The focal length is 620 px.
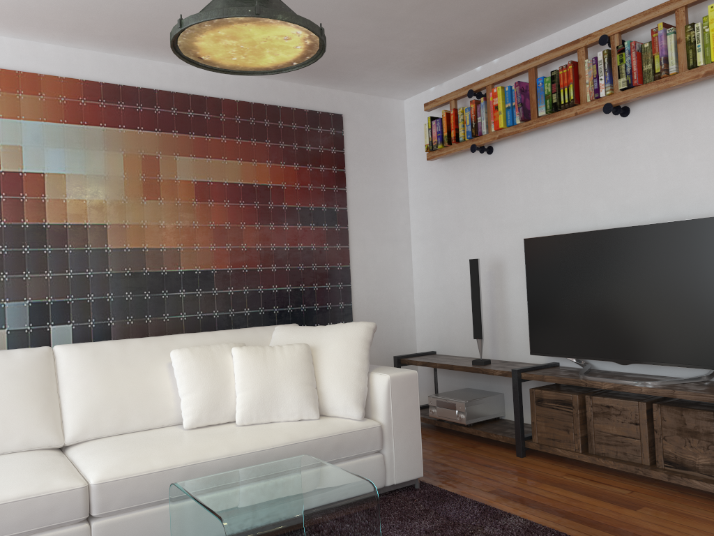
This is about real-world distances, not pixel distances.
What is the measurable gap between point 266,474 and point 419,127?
325cm

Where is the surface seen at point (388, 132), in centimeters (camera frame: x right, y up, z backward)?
(24, 106, -487)

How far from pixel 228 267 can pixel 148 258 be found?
20.4 inches

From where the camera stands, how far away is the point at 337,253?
4.54 metres

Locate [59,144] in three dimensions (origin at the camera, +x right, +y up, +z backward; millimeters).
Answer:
(-1700, 703, -3534)

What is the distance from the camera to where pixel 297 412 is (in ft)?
9.51

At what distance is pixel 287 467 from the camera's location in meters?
2.37

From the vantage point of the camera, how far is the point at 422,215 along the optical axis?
483 centimetres

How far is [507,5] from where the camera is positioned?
3336 mm

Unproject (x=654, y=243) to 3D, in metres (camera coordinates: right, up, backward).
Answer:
(1.47, 0.12, -3.06)

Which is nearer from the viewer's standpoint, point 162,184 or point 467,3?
point 467,3

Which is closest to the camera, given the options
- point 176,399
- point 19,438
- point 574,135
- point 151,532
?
point 151,532

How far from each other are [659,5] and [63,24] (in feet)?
10.1

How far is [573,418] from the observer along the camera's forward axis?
10.8 ft

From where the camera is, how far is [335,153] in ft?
15.0

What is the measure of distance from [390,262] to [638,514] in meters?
2.61

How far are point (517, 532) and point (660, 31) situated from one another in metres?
2.43

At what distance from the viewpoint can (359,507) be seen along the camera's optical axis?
208 centimetres

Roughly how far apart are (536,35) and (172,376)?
2.89 m

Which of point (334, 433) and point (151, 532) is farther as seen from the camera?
point (334, 433)

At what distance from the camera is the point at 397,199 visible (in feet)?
16.1

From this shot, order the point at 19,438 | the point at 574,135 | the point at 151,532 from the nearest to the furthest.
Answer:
the point at 151,532, the point at 19,438, the point at 574,135

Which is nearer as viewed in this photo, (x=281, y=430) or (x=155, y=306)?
(x=281, y=430)
